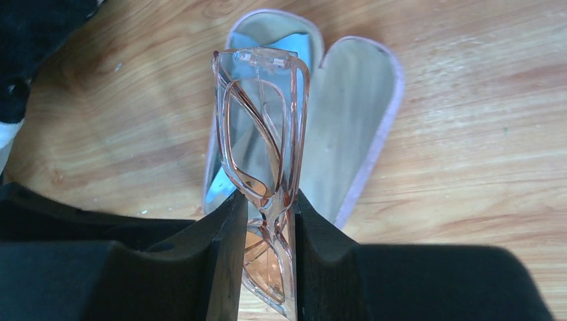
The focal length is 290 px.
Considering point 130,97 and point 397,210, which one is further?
point 130,97

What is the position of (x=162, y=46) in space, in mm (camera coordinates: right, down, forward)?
(-94, -89, 226)

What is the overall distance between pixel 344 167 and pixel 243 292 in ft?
0.614

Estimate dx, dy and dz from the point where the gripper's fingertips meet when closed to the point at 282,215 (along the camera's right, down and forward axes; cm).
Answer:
(0.7, 0.9, -0.6)

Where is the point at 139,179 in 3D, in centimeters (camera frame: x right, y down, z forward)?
(-14.5, 2.1, 29.4)

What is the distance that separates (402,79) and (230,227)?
0.481 feet

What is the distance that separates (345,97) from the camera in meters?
0.196

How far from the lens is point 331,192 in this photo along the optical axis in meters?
0.228

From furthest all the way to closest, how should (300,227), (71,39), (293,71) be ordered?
(71,39) > (293,71) > (300,227)

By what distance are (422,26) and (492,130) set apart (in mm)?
77

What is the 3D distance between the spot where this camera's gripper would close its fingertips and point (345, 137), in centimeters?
8.5

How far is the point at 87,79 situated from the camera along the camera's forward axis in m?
0.264

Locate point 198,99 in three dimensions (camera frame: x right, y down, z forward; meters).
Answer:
(-0.067, -0.048, 0.234)

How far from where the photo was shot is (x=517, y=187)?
183 millimetres

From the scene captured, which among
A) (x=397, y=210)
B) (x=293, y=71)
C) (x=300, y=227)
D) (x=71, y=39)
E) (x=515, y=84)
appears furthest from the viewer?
(x=71, y=39)

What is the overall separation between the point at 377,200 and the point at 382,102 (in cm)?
7.5

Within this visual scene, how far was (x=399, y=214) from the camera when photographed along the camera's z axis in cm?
21.6

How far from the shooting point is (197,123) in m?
0.243

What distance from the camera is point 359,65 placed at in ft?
0.608

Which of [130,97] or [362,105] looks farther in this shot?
[130,97]

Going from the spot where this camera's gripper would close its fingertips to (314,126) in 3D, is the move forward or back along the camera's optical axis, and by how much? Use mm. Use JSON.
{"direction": "forward", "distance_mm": 62}

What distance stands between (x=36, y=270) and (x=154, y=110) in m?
0.243

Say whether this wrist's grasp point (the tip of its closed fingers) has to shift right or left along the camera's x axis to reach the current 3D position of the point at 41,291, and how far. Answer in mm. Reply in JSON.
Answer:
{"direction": "left", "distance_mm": 19}

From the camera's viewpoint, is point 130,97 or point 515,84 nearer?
point 515,84

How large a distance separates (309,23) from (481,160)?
14.2cm

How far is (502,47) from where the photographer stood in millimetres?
158

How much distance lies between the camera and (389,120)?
192mm
